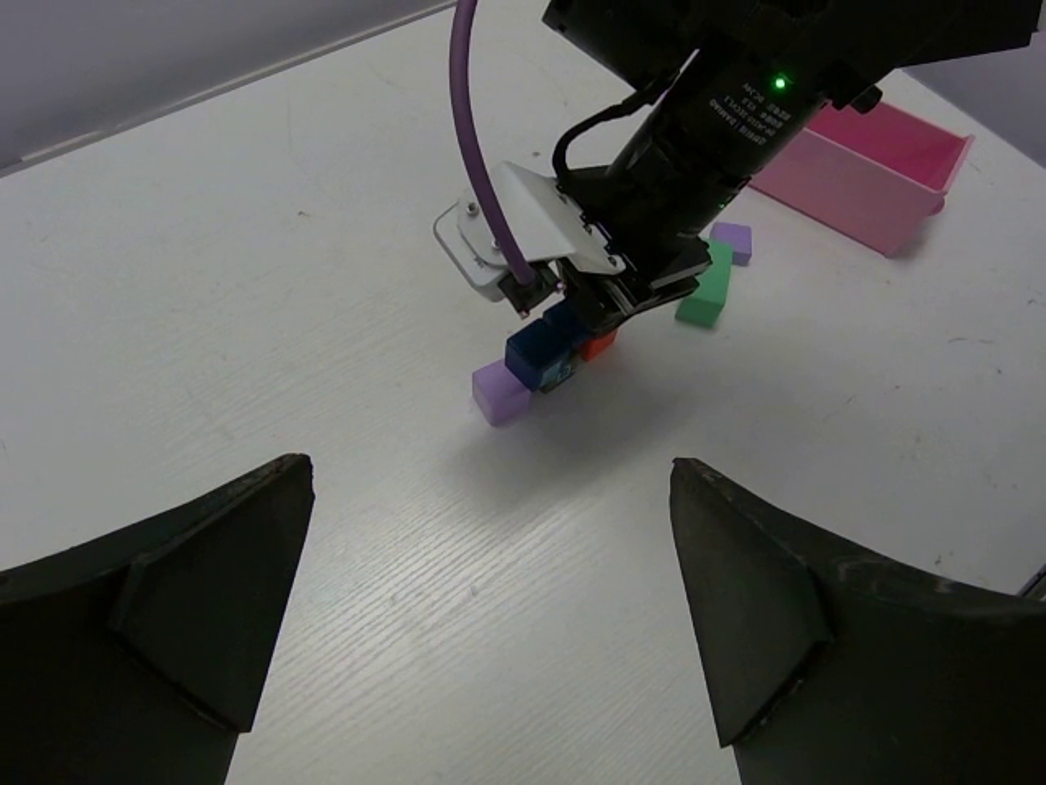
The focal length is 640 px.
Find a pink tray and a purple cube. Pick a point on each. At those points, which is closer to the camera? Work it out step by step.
Pink tray: at (873, 172), depth ≈ 48.4 cm
Purple cube: at (502, 399), depth ≈ 41.6 cm
Compare the depths: 41.6 < 48.4
Closer to the camera: purple cube
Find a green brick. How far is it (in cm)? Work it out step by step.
Location: (703, 309)
Opposite edges: (692, 323), (730, 247)
Size in pixels = √((730 - 692)² + (323 - 247)²) = 85 px
Physical size ≈ 6.4 cm
Distance from the camera = focal length × physical size / size in pixels = 640 × 6.4 / 85 = 48.2 cm
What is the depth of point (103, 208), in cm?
51.2
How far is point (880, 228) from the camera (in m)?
0.512
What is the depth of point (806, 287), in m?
0.509
